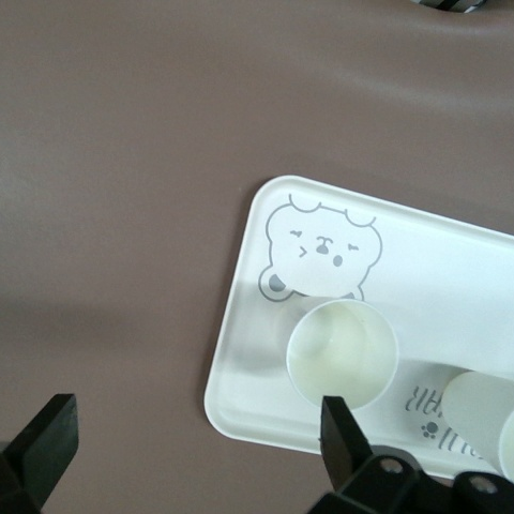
Q: Along the gripper's axis, how far is the cup at (511, 420) ahead of the jaws in mm?
A: 119mm
Q: Along the gripper's axis, how far is the tray at (470, 295) ahead of the jaws in mm?
A: 207mm
Q: Give the two-axis move, ignoring depth, that centers the gripper on the cup at (511, 420). In mm, please.
A: right by 210mm; down by 59mm
Q: Is the tray at (470, 295) to the gripper's left or to its right?
A: right
